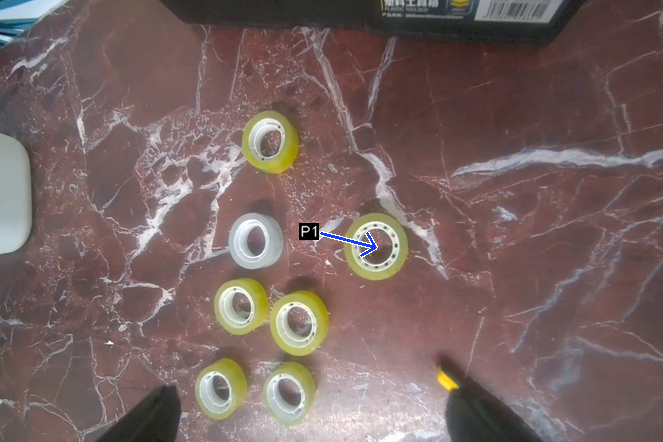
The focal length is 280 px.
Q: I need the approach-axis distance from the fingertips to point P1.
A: 0.145 m
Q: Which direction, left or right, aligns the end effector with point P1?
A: Right
